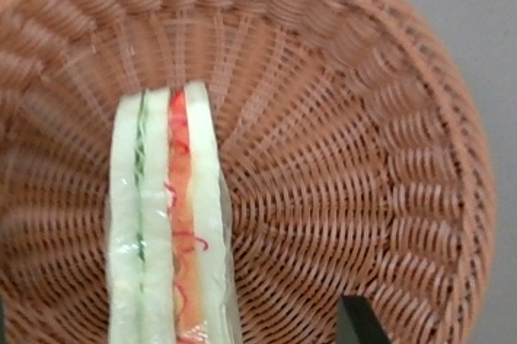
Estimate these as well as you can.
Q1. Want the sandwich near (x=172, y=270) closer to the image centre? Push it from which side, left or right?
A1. left

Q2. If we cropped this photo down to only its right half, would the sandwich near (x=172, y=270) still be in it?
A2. no

